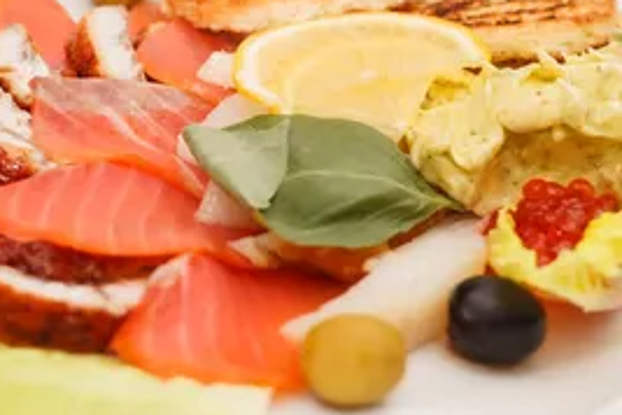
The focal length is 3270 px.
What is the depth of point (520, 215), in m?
0.654
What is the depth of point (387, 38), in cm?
71.2
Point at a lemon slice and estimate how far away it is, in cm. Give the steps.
Location: (355, 66)
Opposite edges: (234, 75), (488, 57)
Apparent size = sqrt((488 - 234)**2 + (75 - 57)**2) = 255 px
True size ~ 5.5 cm
Distance from the camera = focal length * true size / apparent size = 3270 * 5.5 / 255 = 70.5 cm
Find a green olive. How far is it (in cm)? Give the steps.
Location: (352, 360)
Opposite edges: (304, 369), (404, 350)
Apparent size = sqrt((404 - 304)**2 + (369 - 350)**2) = 102 px
True size ~ 1.9 cm
Distance from the camera = focal length * true size / apparent size = 3270 * 1.9 / 102 = 60.9 cm
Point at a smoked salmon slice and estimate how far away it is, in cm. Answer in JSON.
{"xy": [103, 213], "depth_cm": 65.9}
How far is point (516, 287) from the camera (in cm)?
63.7
